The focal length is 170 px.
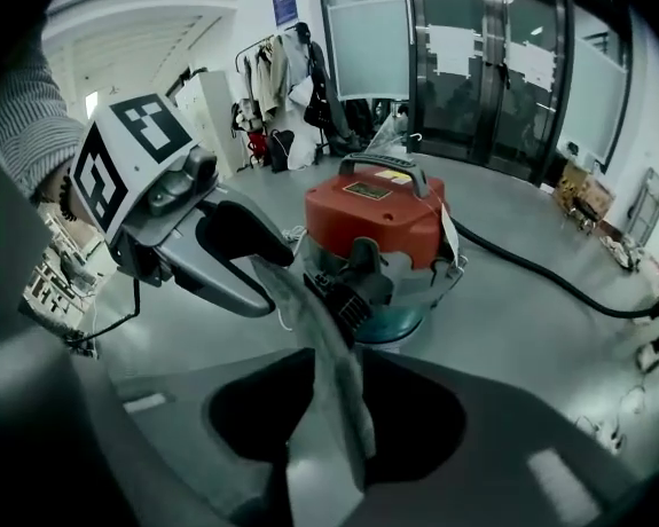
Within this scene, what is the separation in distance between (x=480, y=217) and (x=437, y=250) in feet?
3.464

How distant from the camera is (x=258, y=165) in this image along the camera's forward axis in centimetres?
207.6

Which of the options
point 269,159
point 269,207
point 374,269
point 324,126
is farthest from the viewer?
point 269,159

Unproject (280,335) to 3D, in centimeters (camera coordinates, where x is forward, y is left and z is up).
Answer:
(54.7, 16.6, -23.9)

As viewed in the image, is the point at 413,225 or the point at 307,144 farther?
the point at 307,144

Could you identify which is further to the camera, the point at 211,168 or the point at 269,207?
the point at 269,207

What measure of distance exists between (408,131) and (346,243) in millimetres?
2238

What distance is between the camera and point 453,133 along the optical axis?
4.647ft

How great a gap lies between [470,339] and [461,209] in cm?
86.1

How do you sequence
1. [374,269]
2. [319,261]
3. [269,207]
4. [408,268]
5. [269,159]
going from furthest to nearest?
[269,159]
[269,207]
[319,261]
[408,268]
[374,269]

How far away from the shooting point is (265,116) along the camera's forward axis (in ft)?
4.900

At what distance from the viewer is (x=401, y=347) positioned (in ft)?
1.538

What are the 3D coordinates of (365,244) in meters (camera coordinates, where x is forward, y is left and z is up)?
(0.164, -0.034, 0.018)

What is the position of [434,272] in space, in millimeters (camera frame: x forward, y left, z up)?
(219, -147, -12)

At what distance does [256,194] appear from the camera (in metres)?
1.425

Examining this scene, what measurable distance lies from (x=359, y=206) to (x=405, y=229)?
0.059 meters

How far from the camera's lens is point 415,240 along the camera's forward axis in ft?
0.614

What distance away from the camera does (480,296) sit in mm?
527

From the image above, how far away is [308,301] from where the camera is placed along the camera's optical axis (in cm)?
16.5

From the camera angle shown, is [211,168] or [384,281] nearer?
[211,168]

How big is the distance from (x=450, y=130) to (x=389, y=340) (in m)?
2.317

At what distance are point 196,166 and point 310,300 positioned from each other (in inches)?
6.06

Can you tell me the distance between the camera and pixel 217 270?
0.382 feet
